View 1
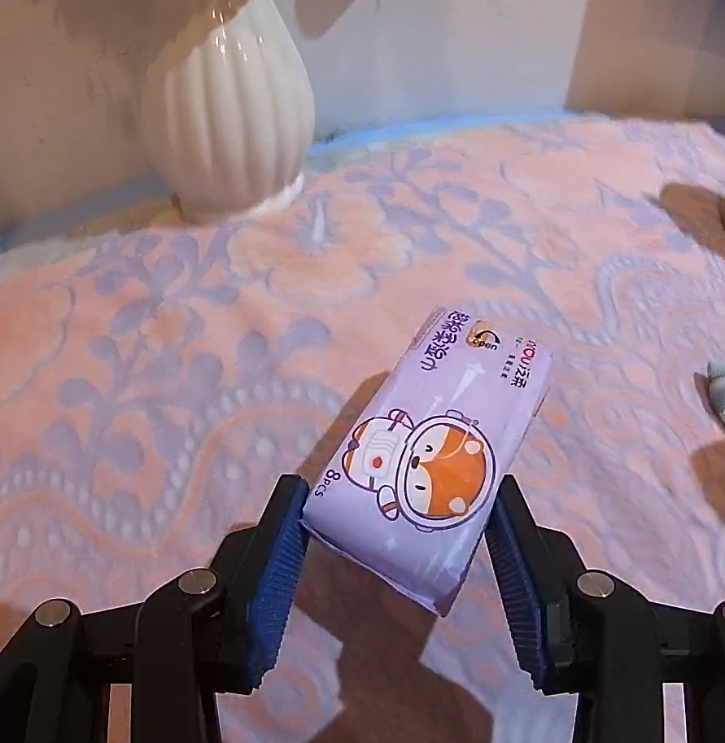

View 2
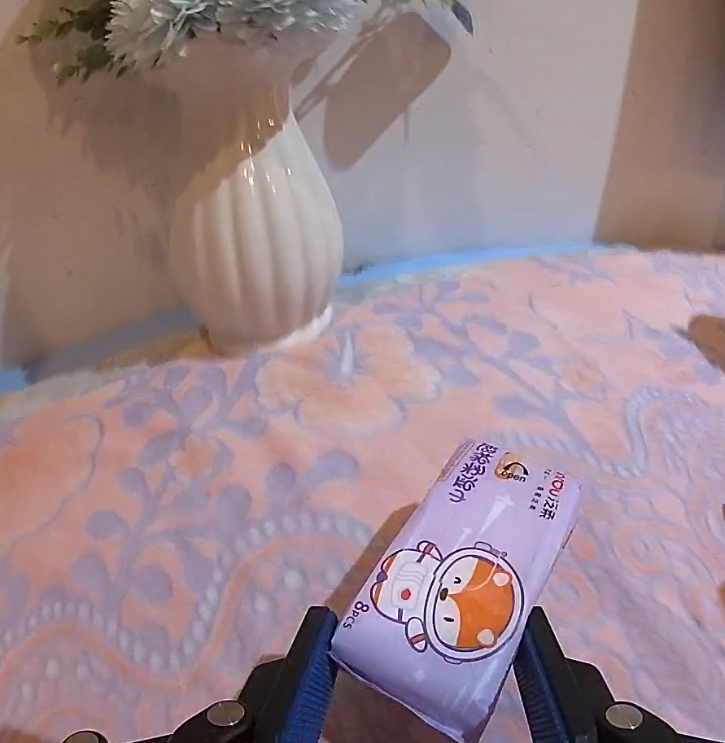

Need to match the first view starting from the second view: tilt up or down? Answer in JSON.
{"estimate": "down"}

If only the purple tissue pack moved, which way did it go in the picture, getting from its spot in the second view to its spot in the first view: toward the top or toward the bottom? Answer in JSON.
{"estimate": "toward the top"}

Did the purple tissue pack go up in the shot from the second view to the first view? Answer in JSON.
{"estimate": "yes"}

